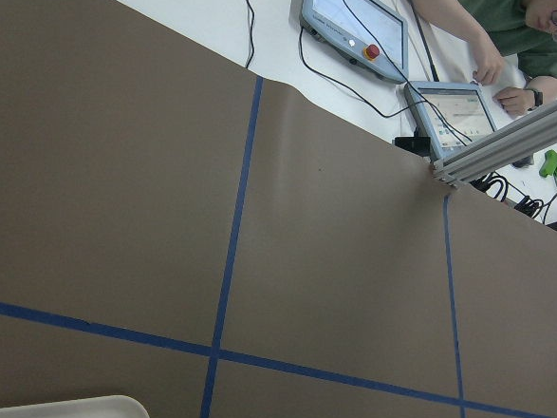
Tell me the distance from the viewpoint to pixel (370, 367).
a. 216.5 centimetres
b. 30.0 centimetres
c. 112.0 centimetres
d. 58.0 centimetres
d
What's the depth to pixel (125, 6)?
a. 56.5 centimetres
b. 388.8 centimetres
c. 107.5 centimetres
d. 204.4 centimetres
a
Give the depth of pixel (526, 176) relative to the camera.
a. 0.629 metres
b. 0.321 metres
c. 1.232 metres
c
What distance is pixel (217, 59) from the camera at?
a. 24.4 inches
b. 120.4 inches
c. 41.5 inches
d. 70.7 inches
a
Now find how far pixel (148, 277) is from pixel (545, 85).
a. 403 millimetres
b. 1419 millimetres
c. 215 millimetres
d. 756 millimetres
b
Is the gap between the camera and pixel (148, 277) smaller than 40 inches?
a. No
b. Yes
b
